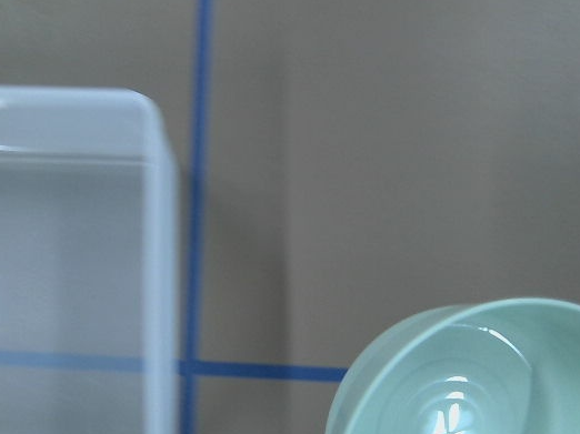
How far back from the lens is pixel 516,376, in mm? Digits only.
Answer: 217
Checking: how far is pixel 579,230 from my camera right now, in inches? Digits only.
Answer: 14.7
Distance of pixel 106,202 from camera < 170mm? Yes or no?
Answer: No.
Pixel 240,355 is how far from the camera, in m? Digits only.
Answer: 0.358
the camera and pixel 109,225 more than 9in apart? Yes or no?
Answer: Yes.
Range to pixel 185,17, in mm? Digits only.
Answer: 382
